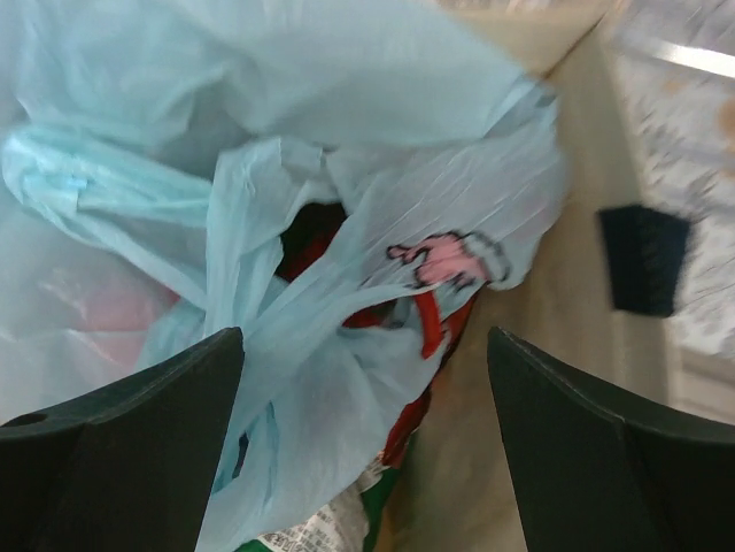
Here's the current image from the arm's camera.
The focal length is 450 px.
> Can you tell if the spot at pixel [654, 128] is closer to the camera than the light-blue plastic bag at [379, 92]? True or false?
False
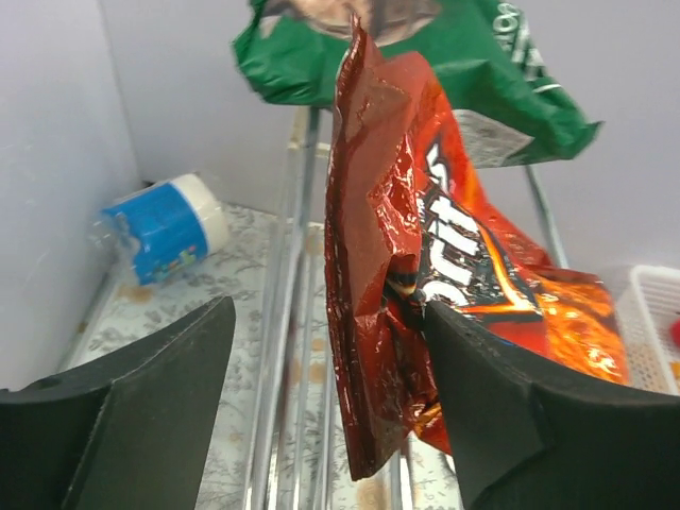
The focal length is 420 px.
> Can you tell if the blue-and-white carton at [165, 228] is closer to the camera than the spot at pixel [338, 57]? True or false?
False
